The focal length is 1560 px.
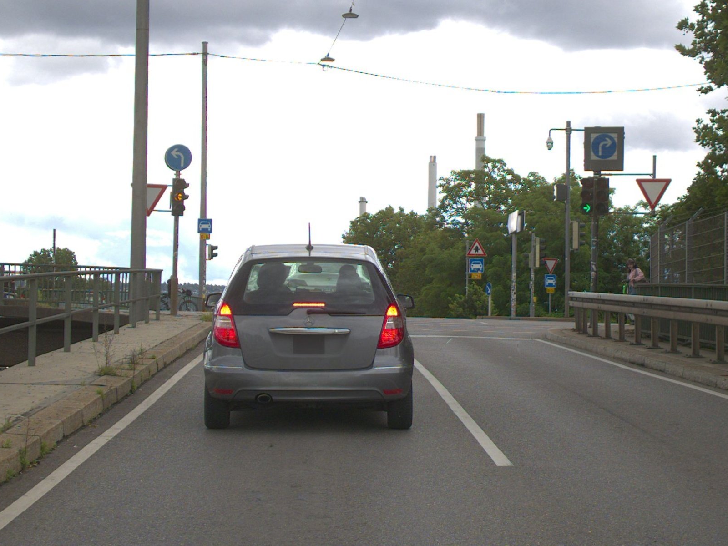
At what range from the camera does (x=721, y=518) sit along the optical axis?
352 inches

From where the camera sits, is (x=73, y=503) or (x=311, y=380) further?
(x=311, y=380)

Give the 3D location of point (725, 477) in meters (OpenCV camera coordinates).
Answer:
(2.49, 1.39, 10.72)

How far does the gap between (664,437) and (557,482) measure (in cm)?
273

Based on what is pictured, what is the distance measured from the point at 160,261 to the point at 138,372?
15855mm

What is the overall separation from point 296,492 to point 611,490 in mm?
2030

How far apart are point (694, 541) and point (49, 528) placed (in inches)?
135

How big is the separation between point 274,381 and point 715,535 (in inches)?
186

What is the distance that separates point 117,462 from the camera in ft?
35.9

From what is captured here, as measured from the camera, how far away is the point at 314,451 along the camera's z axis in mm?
11846

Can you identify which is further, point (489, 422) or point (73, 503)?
point (489, 422)

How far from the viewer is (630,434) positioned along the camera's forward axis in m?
13.0

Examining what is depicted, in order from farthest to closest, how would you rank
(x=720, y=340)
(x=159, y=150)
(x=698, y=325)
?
(x=159, y=150), (x=698, y=325), (x=720, y=340)

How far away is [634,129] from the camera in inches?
1402

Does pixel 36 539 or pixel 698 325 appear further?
pixel 698 325

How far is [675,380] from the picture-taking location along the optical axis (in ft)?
63.7

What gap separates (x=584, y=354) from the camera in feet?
82.5

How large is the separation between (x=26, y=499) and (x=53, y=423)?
2502 mm

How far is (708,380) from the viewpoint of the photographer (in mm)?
18935

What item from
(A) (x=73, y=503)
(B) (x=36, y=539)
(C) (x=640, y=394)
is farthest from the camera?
(C) (x=640, y=394)

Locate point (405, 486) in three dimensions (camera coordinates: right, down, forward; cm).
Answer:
(26, 135, 995)

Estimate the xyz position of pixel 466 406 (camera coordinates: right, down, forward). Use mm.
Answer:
(1001, 1302, 15295)

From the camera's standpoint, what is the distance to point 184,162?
35.5m
